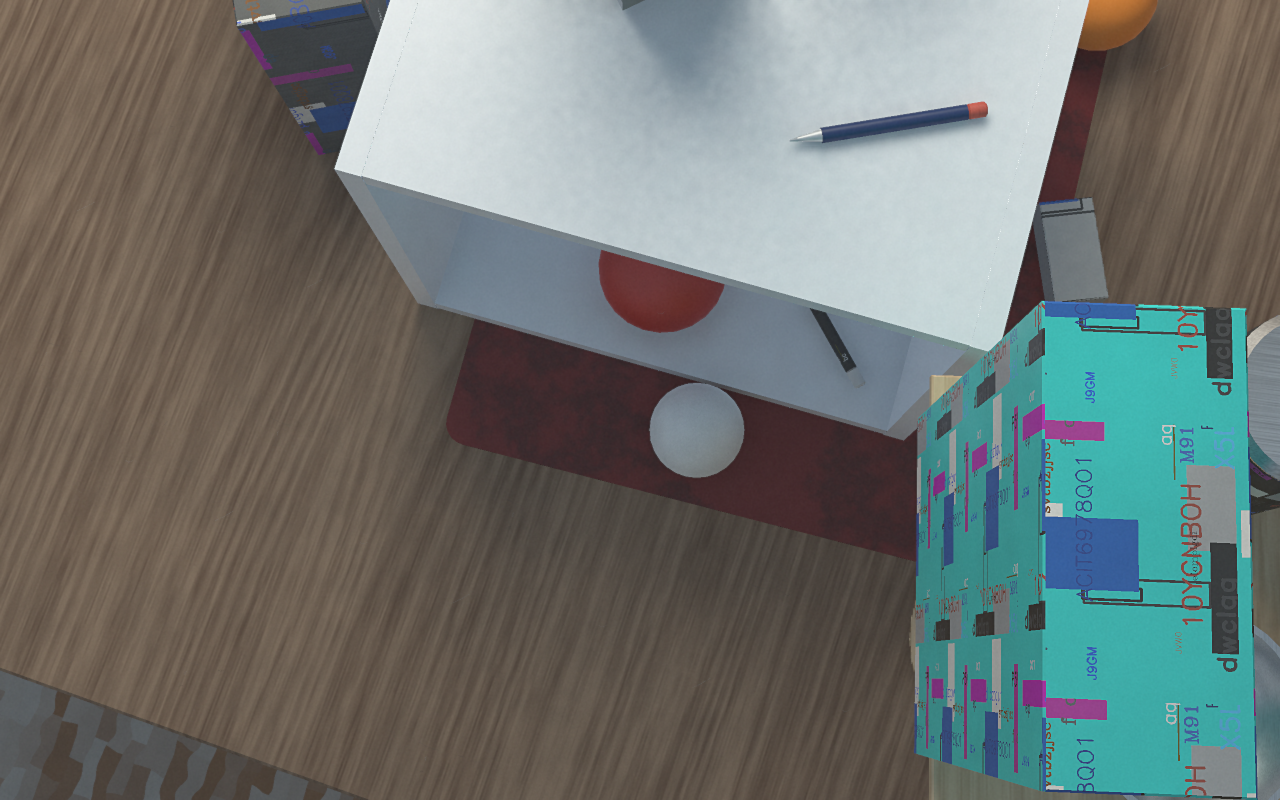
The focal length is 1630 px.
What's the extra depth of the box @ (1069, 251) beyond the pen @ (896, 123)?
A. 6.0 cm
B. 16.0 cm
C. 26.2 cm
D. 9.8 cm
C.
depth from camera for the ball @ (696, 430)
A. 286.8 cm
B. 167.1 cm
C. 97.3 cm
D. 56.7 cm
C.
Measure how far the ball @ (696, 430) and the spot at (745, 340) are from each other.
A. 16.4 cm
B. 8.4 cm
B.
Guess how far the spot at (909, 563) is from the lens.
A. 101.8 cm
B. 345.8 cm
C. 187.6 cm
A.
